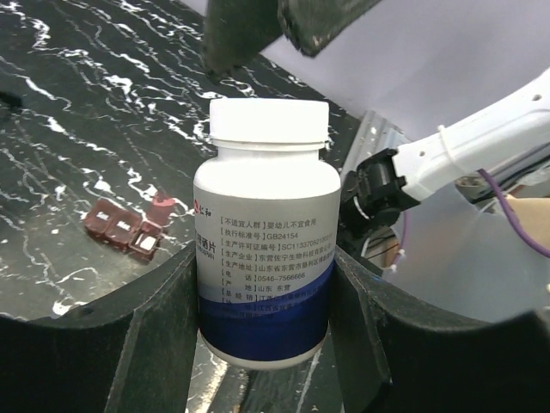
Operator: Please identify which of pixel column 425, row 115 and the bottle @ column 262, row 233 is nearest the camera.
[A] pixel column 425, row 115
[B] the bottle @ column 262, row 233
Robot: [B]
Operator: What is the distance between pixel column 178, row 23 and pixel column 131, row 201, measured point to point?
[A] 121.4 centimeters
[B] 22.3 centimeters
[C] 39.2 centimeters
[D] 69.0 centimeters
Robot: [C]
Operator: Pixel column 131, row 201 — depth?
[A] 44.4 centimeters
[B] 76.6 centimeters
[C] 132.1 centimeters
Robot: [A]
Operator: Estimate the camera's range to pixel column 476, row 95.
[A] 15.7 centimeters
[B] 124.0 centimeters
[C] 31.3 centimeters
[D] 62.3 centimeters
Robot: [D]
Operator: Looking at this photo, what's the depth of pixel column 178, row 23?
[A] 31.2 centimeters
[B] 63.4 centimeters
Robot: [B]
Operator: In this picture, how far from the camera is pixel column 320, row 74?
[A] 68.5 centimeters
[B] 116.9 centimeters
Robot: [A]
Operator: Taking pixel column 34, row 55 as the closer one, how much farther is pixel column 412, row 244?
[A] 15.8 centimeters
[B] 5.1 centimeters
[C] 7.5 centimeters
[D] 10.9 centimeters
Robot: [D]
